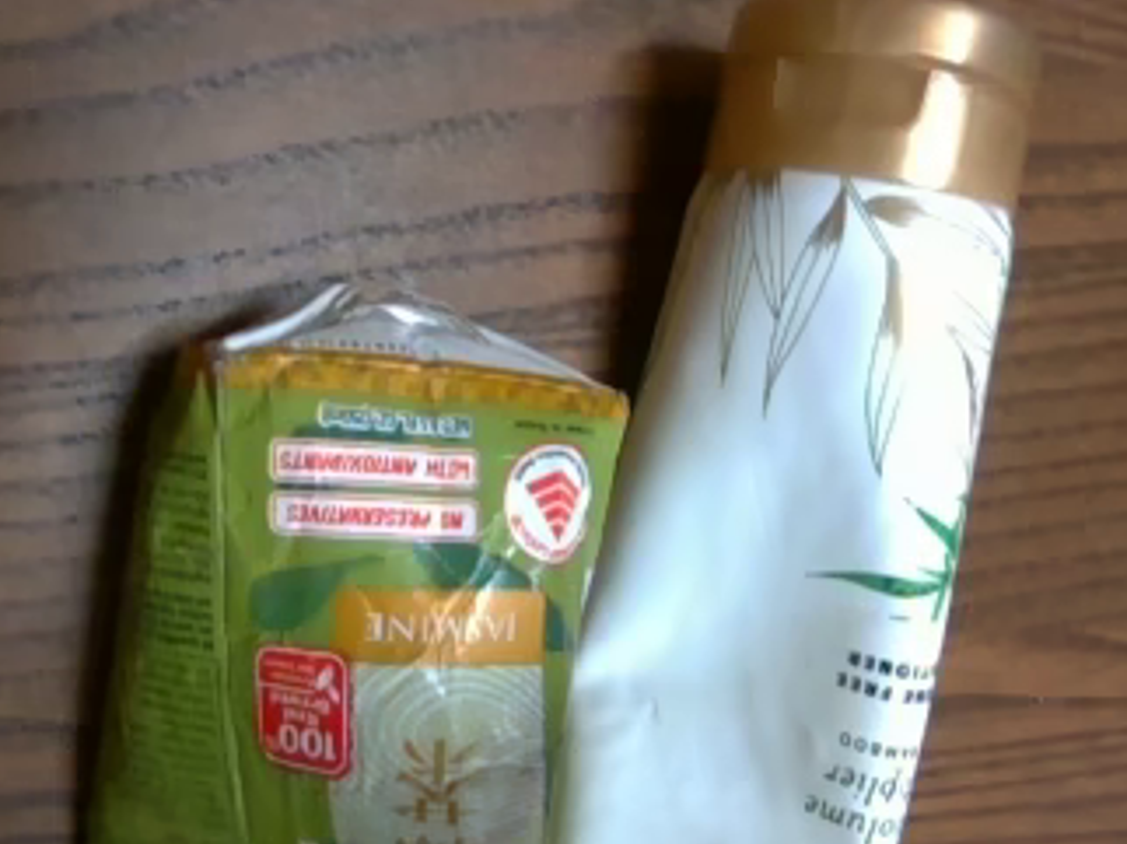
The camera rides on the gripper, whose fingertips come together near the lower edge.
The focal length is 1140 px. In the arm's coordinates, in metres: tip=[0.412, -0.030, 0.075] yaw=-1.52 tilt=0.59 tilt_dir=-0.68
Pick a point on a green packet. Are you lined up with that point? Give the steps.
Green packet: at (379, 450)
Spot straight below the gripper: (383, 690)
Error right in the image ~ -0.001 m
Error up in the image ~ 0.027 m
Image right, in the arm's axes = (cos(yaw), sin(yaw)) = (cos(-1.52), sin(-1.52)) = (0.051, -0.999)
Image up, in the arm's axes = (-sin(yaw), cos(yaw)) = (0.999, 0.051)
Move = error right * image right + error up * image up = -0.001 * (0.051, -0.999) + 0.027 * (0.999, 0.051) = (0.027, 0.002) m
Goal = tip + move = (0.412, -0.030) + (0.027, 0.002) = (0.439, -0.028) m
Length of the move = sqrt(0.027**2 + 0.002**2) = 0.027 m
Lined up (within 0.02 m)? 0.027 >= 0.02, so no
